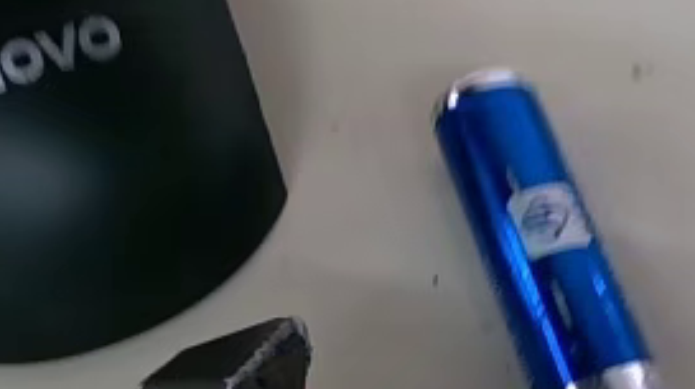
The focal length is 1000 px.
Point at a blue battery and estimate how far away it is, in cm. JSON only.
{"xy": [551, 278], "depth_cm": 11.1}
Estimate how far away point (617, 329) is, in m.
0.11
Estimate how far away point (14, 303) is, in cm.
11.4
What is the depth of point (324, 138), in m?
0.13
